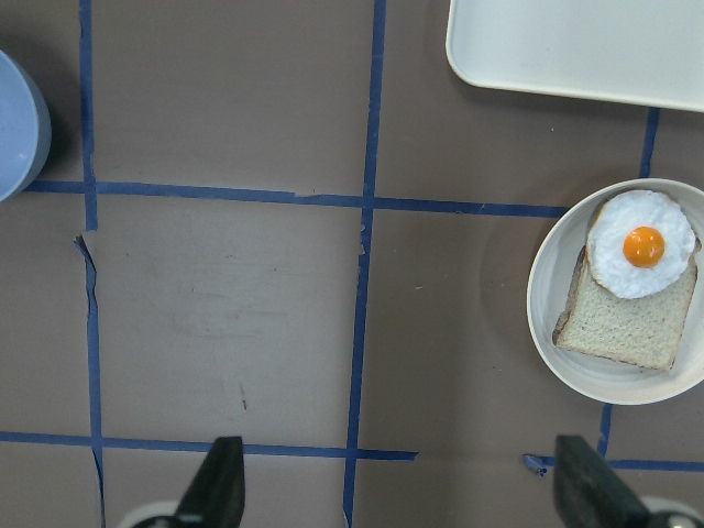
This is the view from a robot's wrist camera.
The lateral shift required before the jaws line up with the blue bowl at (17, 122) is 29.3 centimetres to the left.
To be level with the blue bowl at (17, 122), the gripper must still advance 27.5 centimetres.
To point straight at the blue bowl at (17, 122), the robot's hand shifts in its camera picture up.
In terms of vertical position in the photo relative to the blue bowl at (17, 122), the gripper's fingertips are further down.
